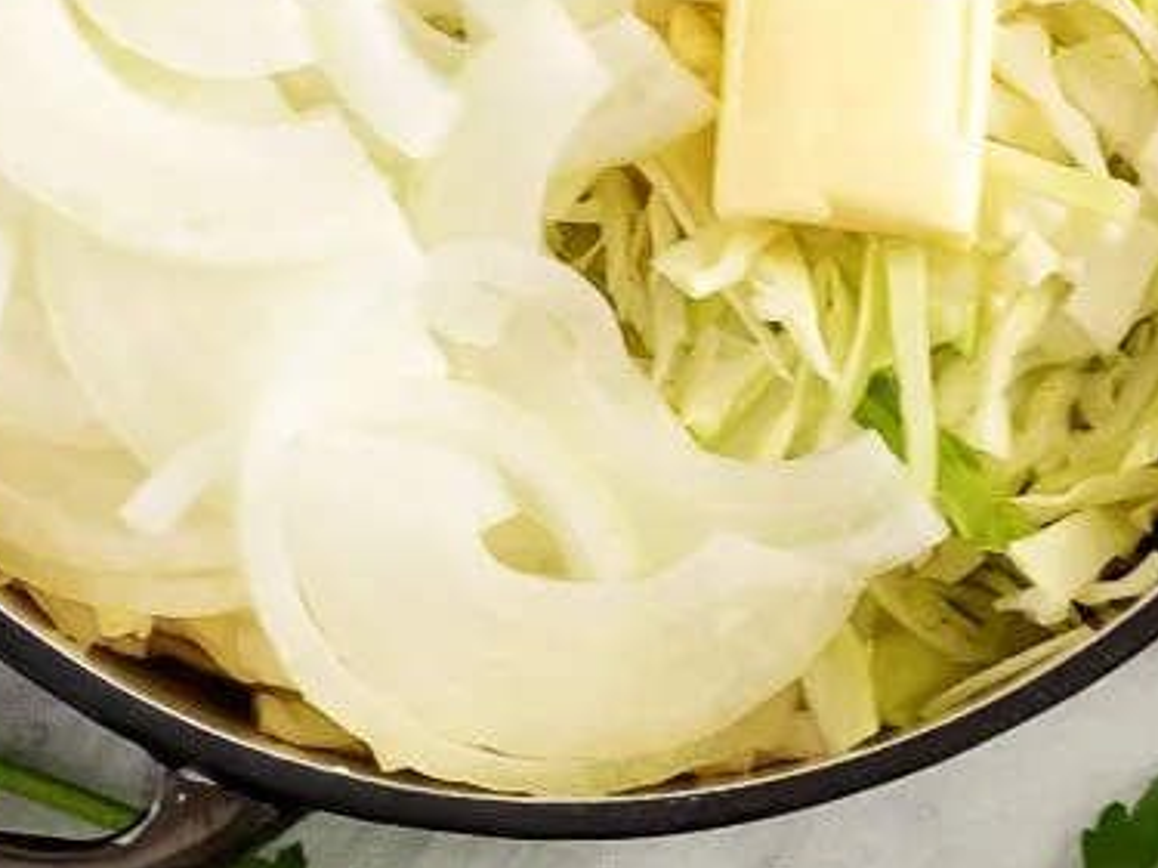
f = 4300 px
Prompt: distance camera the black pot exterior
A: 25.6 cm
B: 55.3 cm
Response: B: 55.3 cm

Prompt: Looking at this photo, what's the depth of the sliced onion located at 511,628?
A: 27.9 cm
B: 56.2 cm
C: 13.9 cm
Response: B: 56.2 cm

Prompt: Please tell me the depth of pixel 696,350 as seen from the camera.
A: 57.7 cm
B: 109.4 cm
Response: A: 57.7 cm

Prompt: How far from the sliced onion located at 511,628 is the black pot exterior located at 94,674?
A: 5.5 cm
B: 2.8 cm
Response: A: 5.5 cm

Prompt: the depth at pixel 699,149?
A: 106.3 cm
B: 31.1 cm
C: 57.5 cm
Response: C: 57.5 cm

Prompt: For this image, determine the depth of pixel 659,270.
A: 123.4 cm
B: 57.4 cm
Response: B: 57.4 cm

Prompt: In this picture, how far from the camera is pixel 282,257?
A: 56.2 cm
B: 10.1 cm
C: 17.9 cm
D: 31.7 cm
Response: A: 56.2 cm

